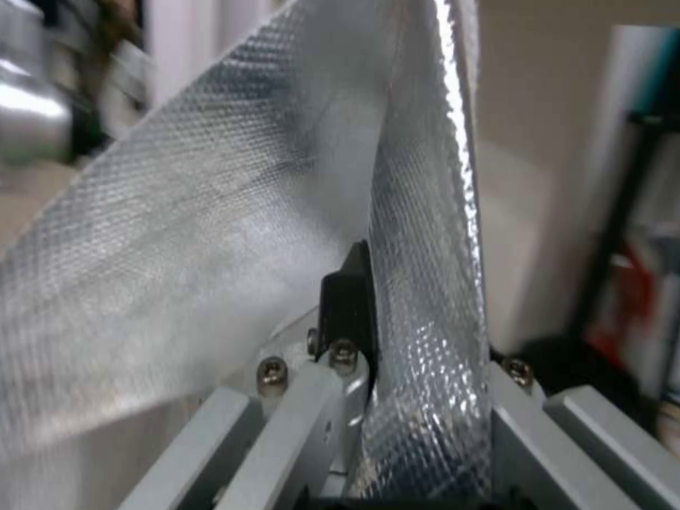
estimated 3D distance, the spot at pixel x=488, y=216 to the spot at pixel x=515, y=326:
22.6 centimetres.
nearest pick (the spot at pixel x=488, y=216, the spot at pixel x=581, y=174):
The spot at pixel x=581, y=174.
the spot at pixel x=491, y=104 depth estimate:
93.3 centimetres.
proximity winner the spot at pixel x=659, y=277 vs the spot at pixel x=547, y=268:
The spot at pixel x=659, y=277.
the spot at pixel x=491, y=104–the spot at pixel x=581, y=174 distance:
24.8 centimetres.
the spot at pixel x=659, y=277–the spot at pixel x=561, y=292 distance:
23.5 centimetres.
